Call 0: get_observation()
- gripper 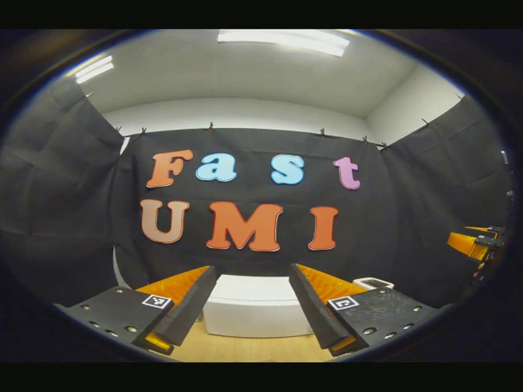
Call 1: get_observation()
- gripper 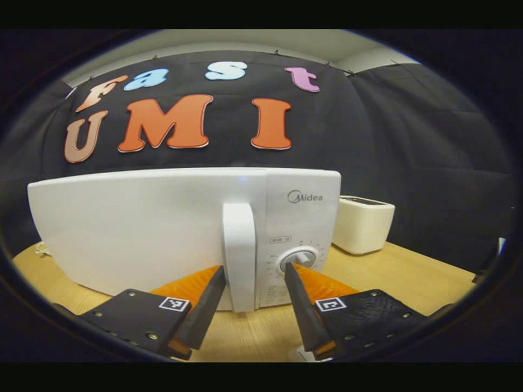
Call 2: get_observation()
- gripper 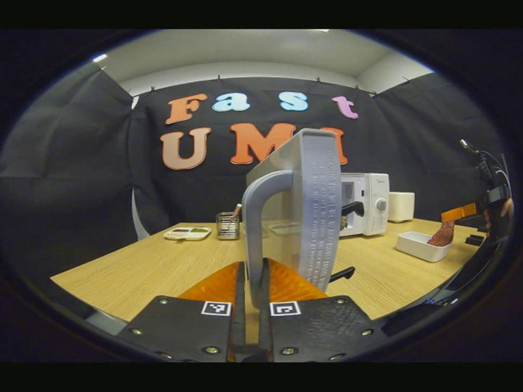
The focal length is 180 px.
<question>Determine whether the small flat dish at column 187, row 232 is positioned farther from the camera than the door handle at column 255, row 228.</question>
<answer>yes</answer>
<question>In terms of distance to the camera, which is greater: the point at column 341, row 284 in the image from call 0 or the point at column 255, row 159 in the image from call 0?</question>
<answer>the point at column 255, row 159 in the image from call 0</answer>
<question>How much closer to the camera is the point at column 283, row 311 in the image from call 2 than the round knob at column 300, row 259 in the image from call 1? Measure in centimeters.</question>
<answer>8.0 cm</answer>
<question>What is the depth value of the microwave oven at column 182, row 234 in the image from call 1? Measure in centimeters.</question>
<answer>12.5 cm</answer>
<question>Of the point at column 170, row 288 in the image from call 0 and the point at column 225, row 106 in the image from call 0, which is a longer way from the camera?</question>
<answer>the point at column 225, row 106 in the image from call 0</answer>
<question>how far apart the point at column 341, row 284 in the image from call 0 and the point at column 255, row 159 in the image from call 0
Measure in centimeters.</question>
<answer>91.5 cm</answer>
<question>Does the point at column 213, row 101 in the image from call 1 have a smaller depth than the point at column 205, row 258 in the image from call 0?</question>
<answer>yes</answer>
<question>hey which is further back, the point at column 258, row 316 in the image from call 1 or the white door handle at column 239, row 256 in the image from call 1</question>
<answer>the point at column 258, row 316 in the image from call 1</answer>
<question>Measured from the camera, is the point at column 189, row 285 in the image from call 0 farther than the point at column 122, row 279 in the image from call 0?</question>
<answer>no</answer>
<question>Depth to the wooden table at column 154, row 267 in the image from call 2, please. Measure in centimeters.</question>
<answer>31.6 cm</answer>
